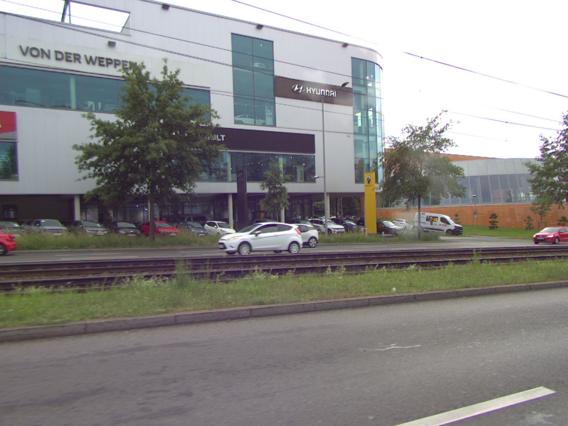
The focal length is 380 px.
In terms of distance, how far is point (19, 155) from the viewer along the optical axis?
92.6 ft

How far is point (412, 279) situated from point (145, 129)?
18.1m

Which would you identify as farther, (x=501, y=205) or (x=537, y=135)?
(x=501, y=205)

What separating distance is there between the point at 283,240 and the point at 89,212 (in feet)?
182

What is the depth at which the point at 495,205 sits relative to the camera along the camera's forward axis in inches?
2491

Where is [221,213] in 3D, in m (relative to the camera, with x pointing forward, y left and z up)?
(55.78, 9.34, -0.01)

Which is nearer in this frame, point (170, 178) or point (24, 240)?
point (24, 240)

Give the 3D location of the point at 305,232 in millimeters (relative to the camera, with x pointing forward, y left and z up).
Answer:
(17893, -959, -859)

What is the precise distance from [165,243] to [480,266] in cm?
1800

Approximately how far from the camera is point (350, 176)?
4518 centimetres

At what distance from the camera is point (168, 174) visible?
76.1 ft

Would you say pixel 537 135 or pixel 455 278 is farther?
pixel 537 135

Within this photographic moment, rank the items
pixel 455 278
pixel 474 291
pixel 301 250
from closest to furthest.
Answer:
pixel 474 291 → pixel 455 278 → pixel 301 250

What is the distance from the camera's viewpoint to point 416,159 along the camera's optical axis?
1368 inches

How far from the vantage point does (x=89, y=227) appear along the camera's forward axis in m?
23.0

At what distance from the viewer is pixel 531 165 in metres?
48.5

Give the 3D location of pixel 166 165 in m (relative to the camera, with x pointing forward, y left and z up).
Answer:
(25.97, 8.22, 3.20)

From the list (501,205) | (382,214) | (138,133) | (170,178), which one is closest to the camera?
(138,133)

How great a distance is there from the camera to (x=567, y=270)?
33.5ft

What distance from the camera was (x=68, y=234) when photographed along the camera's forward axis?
848 inches

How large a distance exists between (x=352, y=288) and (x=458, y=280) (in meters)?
2.72

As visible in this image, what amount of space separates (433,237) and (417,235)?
1690 mm

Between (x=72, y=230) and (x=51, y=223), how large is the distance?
4707 millimetres
